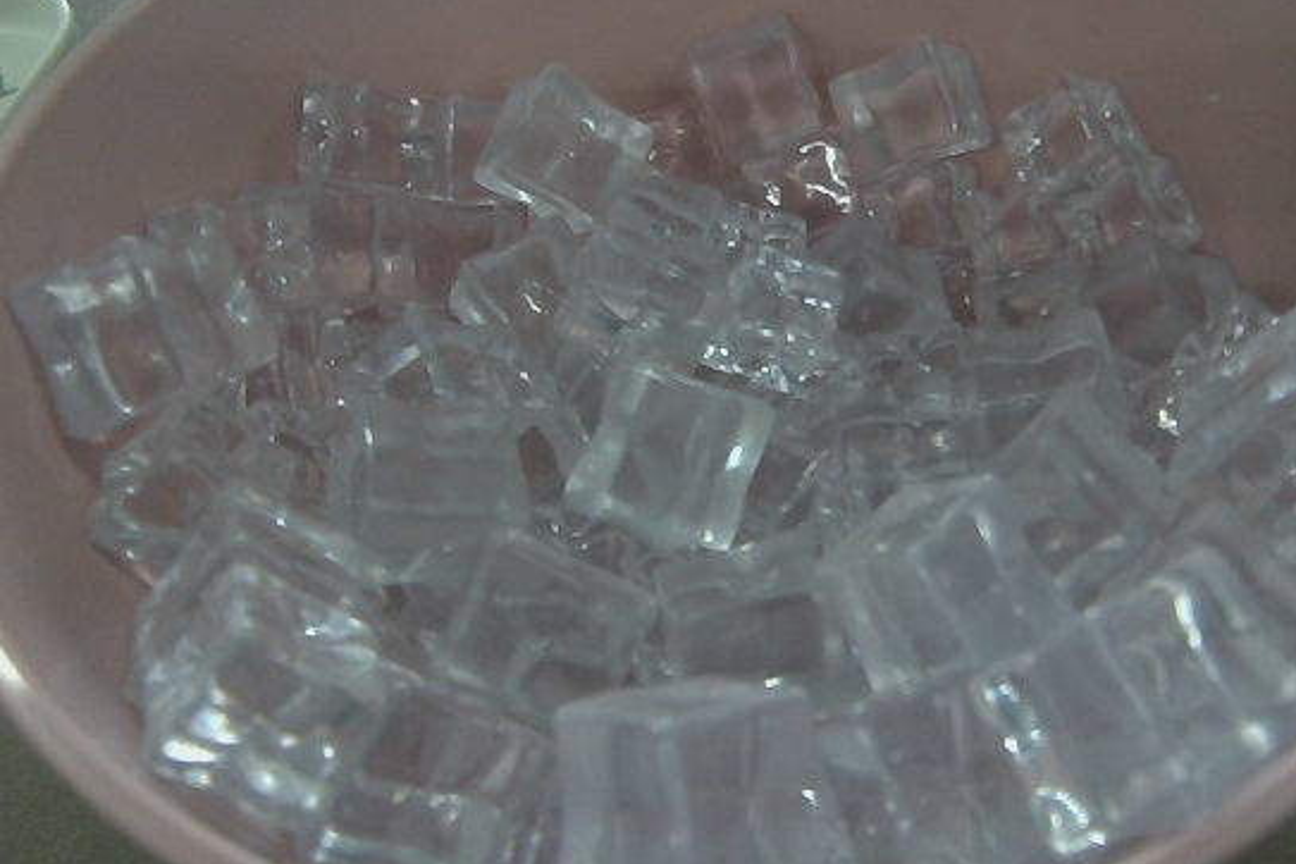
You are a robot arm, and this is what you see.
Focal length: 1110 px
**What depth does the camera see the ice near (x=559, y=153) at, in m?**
0.205 m

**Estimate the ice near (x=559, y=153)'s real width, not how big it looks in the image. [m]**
0.026 m

